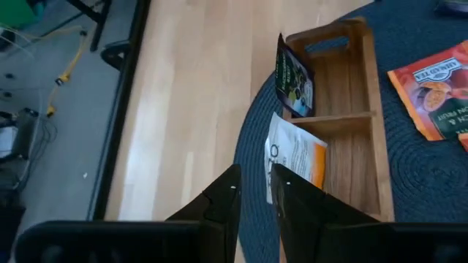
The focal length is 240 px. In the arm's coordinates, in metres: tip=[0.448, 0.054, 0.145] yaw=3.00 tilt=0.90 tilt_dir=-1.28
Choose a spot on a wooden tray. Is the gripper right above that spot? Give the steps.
Wooden tray: at (346, 123)
Going straight down, the gripper lands at: (317, 209)
Error right in the picture ≈ 0.041 m
Error up in the picture ≈ 0.064 m
Picture right, in the arm's axes = (cos(yaw), sin(yaw)) = (cos(3.00), sin(3.00)) = (-0.990, 0.141)
Picture up, in the arm's axes = (-sin(yaw), cos(yaw)) = (-0.141, -0.990)
Move = error right · picture right + error up · picture up = 0.041 · (-0.990, 0.141) + 0.064 · (-0.141, -0.990) = (-0.050, -0.058) m
Goal = tip + move = (0.448, 0.054) + (-0.050, -0.058) = (0.398, -0.004) m
Length of the move = √((-0.050)² + (-0.058)²) = 0.077 m
Lined up (within 0.02 m)? 0.077 ≥ 0.02, so no
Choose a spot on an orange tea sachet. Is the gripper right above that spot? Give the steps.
Orange tea sachet: at (429, 81)
Going straight down, the gripper lands at: (317, 209)
Error right in the picture ≈ 0.113 m
Error up in the picture ≈ 0.099 m
Picture right, in the arm's axes = (cos(yaw), sin(yaw)) = (cos(3.00), sin(3.00)) = (-0.990, 0.141)
Picture up, in the arm's axes = (-sin(yaw), cos(yaw)) = (-0.141, -0.990)
Move = error right · picture right + error up · picture up = 0.113 · (-0.990, 0.141) + 0.099 · (-0.141, -0.990) = (-0.126, -0.082) m
Goal = tip + move = (0.448, 0.054) + (-0.126, -0.082) = (0.322, -0.028) m
Length of the move = √((-0.126)² + (-0.082)²) = 0.150 m
Lined up (within 0.02 m)? 0.150 ≥ 0.02, so no
